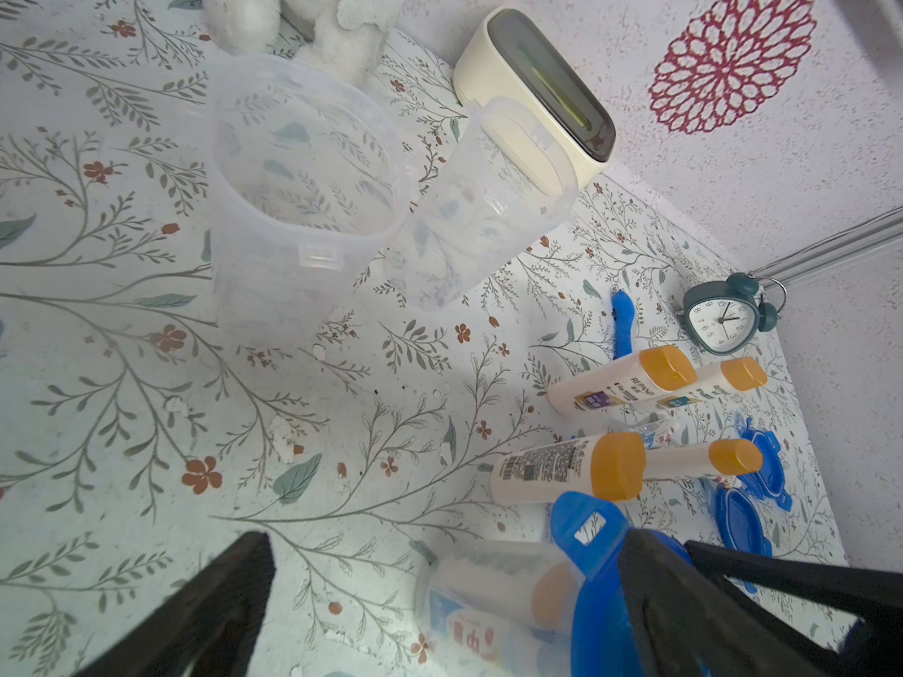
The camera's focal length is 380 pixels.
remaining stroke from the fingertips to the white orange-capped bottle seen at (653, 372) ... 18 centimetres
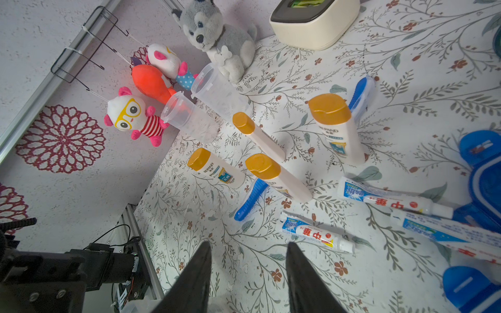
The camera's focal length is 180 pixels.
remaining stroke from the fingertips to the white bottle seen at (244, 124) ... 18 centimetres
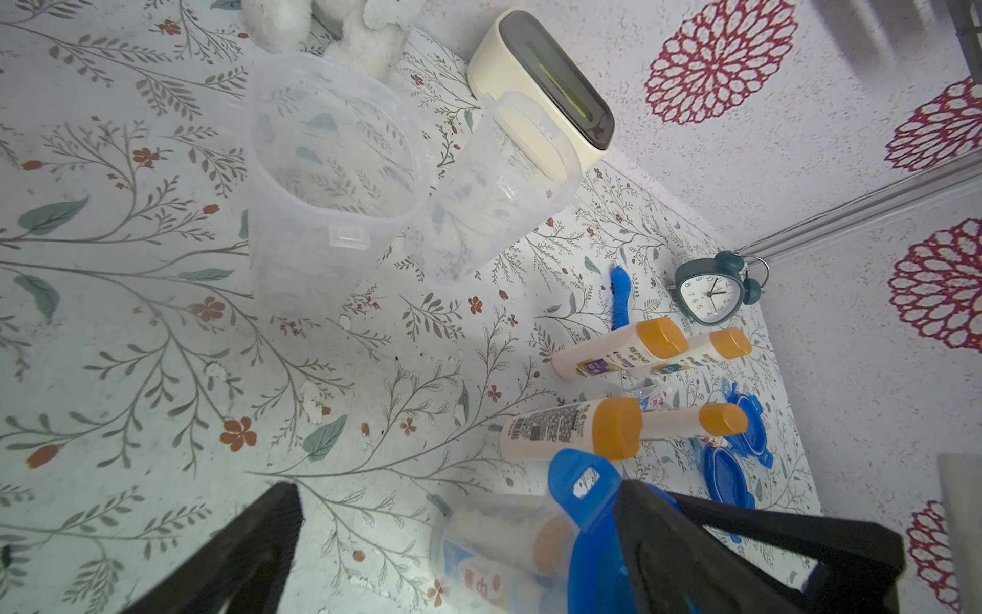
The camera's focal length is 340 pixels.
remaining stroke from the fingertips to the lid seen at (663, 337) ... 18 centimetres
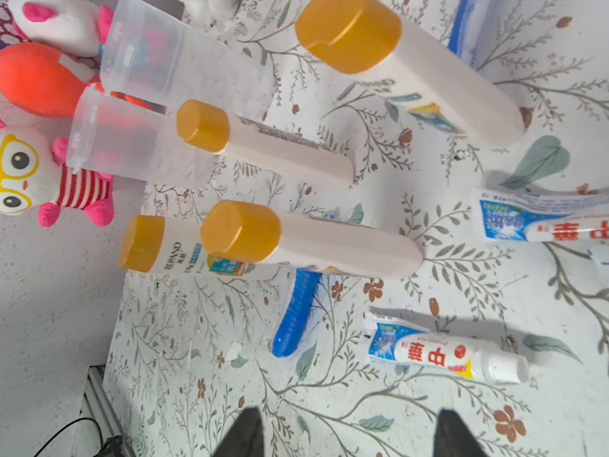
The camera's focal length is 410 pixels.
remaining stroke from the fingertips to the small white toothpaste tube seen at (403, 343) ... 10 centimetres
